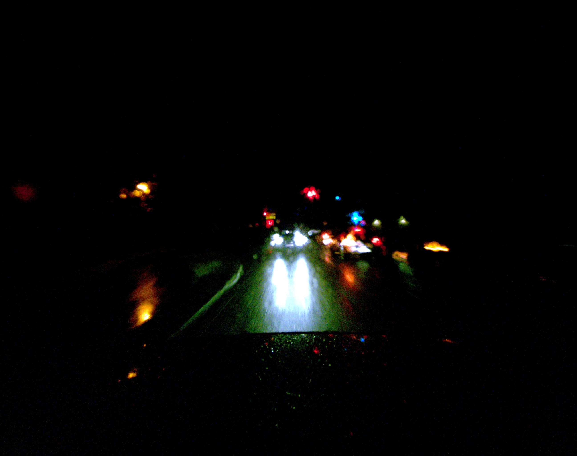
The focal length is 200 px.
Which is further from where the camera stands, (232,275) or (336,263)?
(336,263)

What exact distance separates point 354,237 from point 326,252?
454cm

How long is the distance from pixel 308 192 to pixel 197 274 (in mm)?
21157

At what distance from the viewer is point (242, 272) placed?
815 centimetres

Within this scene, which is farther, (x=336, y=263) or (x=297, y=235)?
(x=297, y=235)

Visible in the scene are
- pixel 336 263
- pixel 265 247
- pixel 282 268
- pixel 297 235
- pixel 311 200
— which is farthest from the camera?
pixel 311 200

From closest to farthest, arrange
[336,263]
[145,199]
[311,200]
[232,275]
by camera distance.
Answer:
[232,275] < [336,263] < [311,200] < [145,199]

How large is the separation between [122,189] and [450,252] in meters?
89.5

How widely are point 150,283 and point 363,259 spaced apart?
8164mm

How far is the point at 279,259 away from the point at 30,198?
2556 centimetres

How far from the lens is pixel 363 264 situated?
899 cm

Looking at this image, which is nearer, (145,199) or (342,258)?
(342,258)

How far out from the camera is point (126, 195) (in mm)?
71184

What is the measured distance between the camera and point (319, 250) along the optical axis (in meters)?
15.0

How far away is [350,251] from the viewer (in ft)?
29.9

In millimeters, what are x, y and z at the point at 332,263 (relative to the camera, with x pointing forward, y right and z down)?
(9288, 1946, 1533)

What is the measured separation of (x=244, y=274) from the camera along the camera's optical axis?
783cm

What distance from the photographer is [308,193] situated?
26.5 m

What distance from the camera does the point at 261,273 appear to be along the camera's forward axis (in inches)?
306

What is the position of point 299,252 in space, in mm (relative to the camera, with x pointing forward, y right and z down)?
(14286, 731, 1543)

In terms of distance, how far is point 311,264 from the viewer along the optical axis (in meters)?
9.29

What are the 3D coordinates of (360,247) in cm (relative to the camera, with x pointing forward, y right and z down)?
(910, 317, 75)

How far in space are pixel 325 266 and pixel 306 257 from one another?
2.89 m
